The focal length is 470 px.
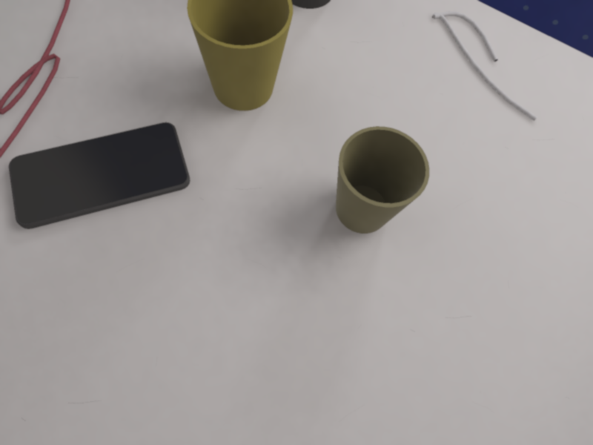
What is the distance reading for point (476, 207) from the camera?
427 mm

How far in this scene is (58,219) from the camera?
383 mm

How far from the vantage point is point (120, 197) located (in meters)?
0.393

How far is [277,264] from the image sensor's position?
390 millimetres

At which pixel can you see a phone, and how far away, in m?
(96,174), 0.399 m

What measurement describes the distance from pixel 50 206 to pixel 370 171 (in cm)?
26.8

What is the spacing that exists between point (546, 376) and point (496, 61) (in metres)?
0.319

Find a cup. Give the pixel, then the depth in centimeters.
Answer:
[241,65], 37.5 centimeters

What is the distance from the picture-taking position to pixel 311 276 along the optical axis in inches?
15.30

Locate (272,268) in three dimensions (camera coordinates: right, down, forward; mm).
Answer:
(-20, 38, 389)

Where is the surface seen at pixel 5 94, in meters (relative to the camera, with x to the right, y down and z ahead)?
(-0.266, -0.117, 0.427)

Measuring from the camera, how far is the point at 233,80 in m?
0.397

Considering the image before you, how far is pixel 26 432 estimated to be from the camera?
1.075ft

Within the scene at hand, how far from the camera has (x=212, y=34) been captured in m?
0.418

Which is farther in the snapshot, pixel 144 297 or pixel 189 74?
pixel 189 74

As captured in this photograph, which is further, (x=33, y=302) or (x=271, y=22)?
(x=271, y=22)

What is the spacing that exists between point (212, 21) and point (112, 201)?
0.178 m

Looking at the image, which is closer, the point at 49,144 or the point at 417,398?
the point at 417,398
